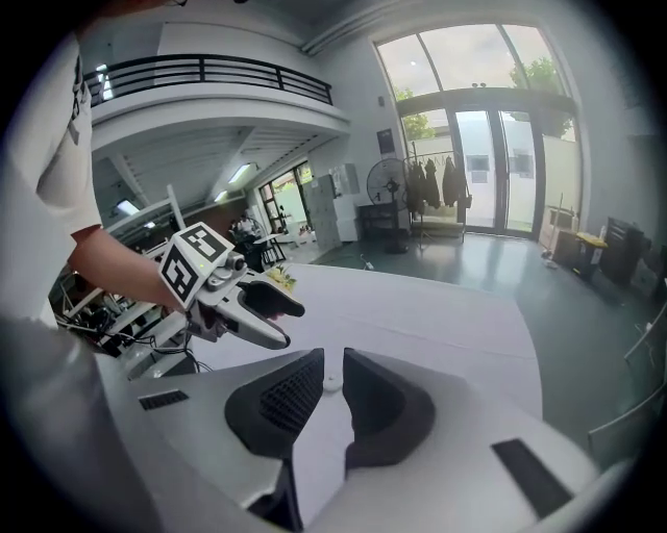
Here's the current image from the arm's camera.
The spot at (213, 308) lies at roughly sixteen centimetres from the camera.
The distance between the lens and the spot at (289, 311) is twenty-four centimetres.
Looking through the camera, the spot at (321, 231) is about four hundred twenty-one centimetres away.
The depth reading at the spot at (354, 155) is three hundred eight centimetres.
